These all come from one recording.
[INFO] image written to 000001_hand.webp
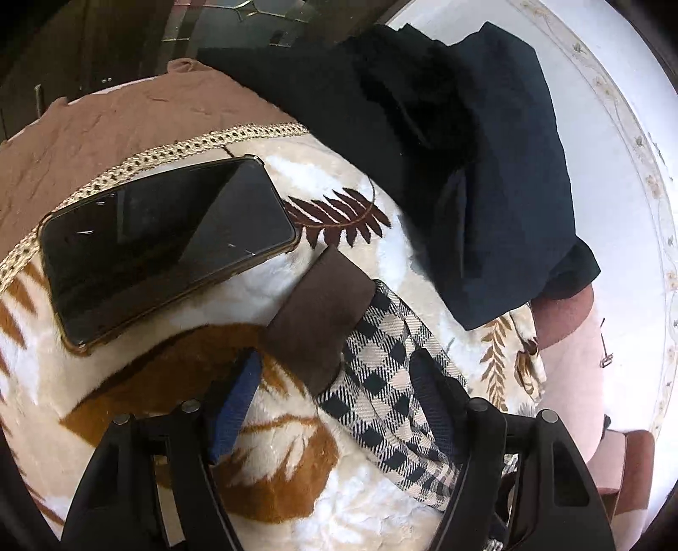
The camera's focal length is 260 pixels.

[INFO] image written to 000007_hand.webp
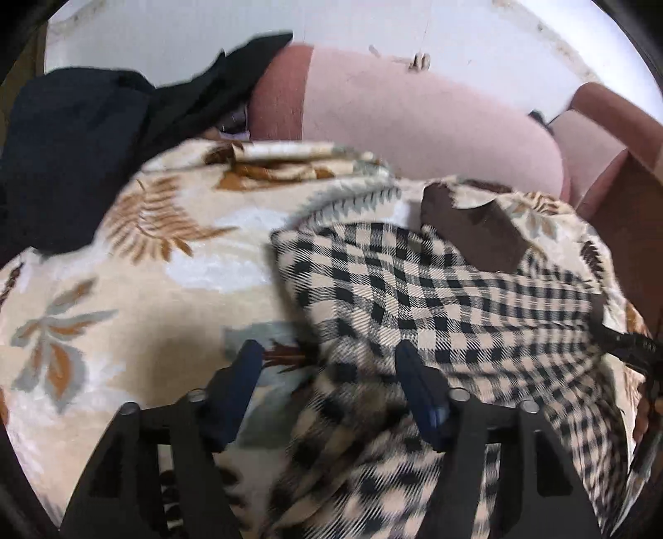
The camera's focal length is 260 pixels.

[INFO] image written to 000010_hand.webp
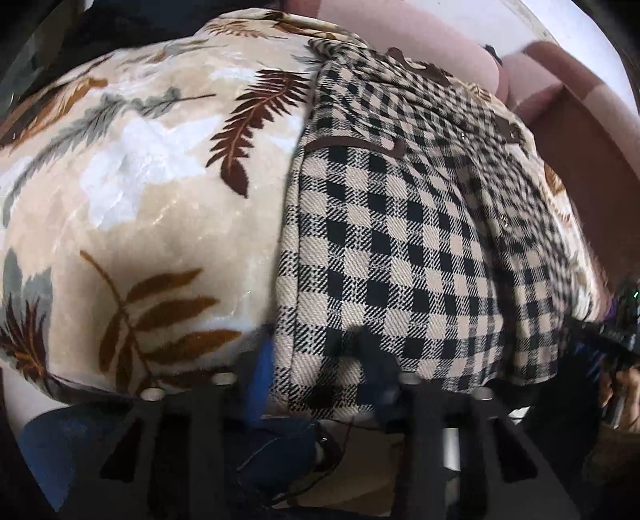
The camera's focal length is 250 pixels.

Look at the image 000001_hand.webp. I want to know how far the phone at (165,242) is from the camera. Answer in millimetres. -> 116 mm
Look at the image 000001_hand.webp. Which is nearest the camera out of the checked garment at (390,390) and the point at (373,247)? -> the checked garment at (390,390)
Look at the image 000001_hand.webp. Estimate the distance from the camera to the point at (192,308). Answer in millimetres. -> 118 mm
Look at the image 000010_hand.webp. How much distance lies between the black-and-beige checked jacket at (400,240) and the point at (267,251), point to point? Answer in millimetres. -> 77 mm
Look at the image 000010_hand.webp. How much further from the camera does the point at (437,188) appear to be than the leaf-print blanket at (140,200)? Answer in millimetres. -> 60 mm
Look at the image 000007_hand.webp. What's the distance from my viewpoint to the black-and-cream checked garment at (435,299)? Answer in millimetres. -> 208 mm
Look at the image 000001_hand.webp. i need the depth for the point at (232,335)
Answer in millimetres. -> 125 mm
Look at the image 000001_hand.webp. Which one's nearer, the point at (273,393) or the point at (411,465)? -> the point at (273,393)
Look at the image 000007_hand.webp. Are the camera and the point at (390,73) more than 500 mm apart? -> no
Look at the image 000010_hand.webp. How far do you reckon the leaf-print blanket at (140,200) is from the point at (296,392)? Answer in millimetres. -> 131 mm
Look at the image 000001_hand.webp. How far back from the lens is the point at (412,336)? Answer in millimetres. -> 185 mm
